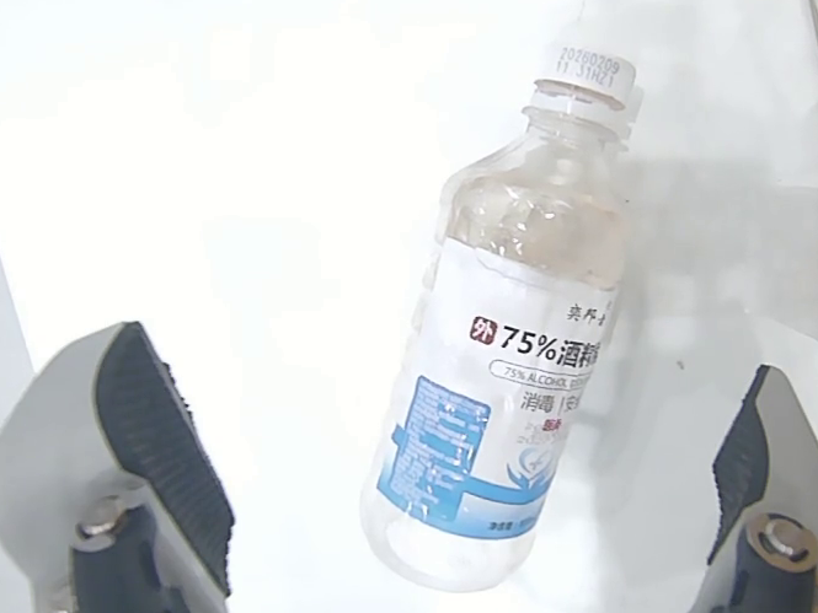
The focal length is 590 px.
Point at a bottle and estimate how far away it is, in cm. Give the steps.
Pixel: (513, 322)
Edges: (439, 588), (584, 49)
Apparent span = √((584 - 439)² + (588 - 49)²) = 558 px
Real span ≈ 17.2 cm
Depth = focal length · real span / apparent span = 590 · 17.2 / 558 = 18.2 cm
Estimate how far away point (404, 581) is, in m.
0.278
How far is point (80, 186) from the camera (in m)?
0.251
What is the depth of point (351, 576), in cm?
28.2
